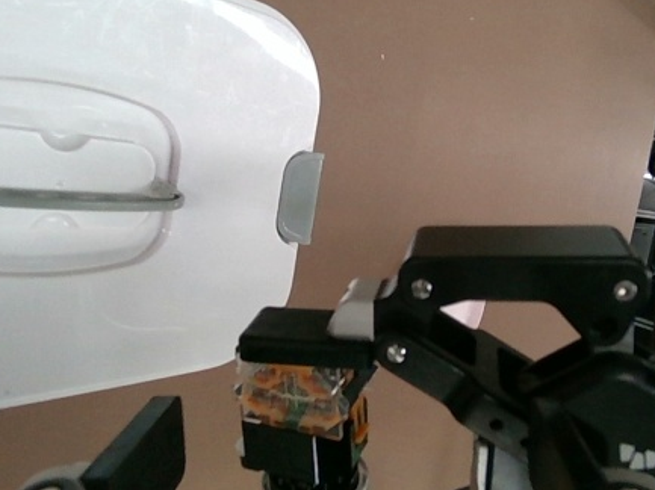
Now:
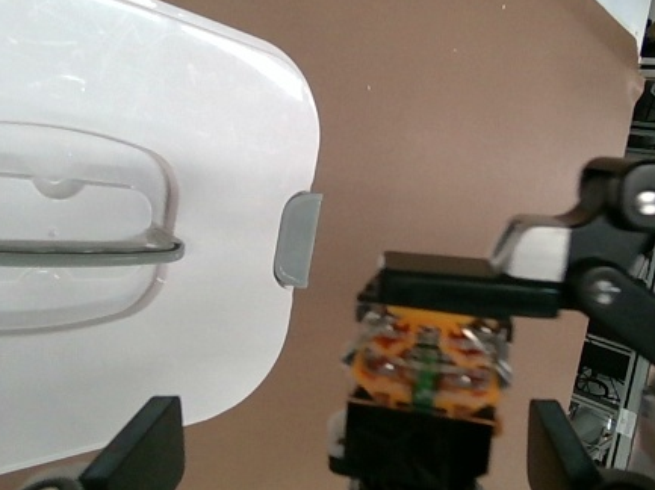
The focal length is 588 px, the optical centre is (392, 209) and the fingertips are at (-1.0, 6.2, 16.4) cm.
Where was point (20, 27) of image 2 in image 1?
out of view
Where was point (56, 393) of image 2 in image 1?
[71, 332]
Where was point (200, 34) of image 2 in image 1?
out of view
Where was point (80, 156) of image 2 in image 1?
[86, 112]
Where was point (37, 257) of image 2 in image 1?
[44, 203]
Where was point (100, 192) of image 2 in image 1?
[105, 146]
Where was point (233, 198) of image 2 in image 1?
[234, 155]
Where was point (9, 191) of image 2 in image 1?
[19, 142]
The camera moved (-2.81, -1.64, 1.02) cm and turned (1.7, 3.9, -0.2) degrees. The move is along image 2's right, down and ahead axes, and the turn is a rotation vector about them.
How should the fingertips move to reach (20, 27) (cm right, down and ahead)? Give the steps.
Match in image 1: out of view, so can't triangulate
Estimated depth ≈ 25.0 cm
Right of the camera ≈ -16.0 cm
Down from the camera ≈ -7.8 cm
Offset = (right, down, depth) − fingertips = (-16.0, -7.8, 25.0) − (-1.0, 6.2, 16.4) = (-15.0, -14.0, 8.6) cm
If I closed now, would that point be between the fingertips? no
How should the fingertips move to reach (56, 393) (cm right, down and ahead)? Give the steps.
Match in image 1: (71, 332)
Lens distortion: small
Corrected for the turn = (71, 332) rotated by (-1.7, -3.9, 0.2) degrees = (14, 355)
Parallax in x = 14 − 56 = -42 px
Pixels from centre = 14 − 392 = -378 px
Depth = (focal length × move right − pixels from centre × move ahead) ÷ parallax = (588 × (-2.81) − (-378) × 1.02) ÷ (-42) = (-1652.28 − (-385.56)) ÷ (-42) = -1266.72 ÷ (-42) = 30.2 cm
Right of the camera ≈ -17.4 cm
Down from the camera ≈ 9.6 cm
Offset = (right, down, depth) − fingertips = (-17.4, 9.6, 30.2) − (-1.0, 6.2, 16.4) = (-16.4, 3.4, 13.8) cm
If I closed now, would that point be between the fingertips? no
